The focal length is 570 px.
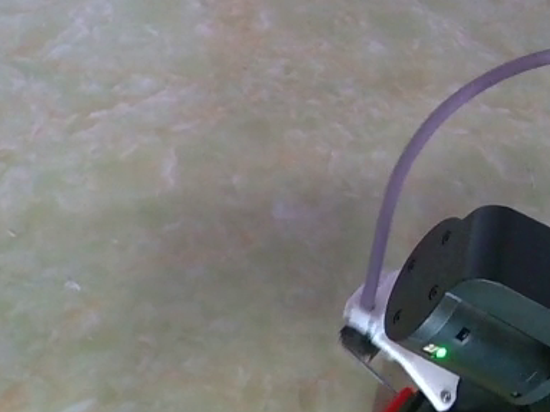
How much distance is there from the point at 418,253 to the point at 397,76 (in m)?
0.387

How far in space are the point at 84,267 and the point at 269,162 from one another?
0.180m

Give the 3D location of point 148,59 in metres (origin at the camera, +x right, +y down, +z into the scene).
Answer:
(-0.118, -0.136, 0.533)

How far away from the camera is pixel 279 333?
407mm

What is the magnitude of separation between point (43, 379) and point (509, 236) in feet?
0.974

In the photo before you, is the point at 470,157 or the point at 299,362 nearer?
the point at 299,362

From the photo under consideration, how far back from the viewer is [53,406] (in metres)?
0.348

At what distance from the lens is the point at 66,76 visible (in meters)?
0.500

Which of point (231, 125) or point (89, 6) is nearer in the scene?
point (231, 125)

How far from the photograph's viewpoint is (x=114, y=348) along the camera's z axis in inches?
14.83

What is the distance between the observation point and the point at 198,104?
0.515 meters

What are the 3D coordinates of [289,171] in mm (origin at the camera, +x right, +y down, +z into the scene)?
(12, -29, 494)

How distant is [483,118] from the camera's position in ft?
1.932

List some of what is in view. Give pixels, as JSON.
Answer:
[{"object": "padlock", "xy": [394, 411]}]

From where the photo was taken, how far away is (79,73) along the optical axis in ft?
1.659

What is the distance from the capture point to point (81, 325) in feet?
1.247

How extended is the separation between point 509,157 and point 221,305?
0.335 metres

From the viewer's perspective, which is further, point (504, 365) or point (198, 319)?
point (198, 319)
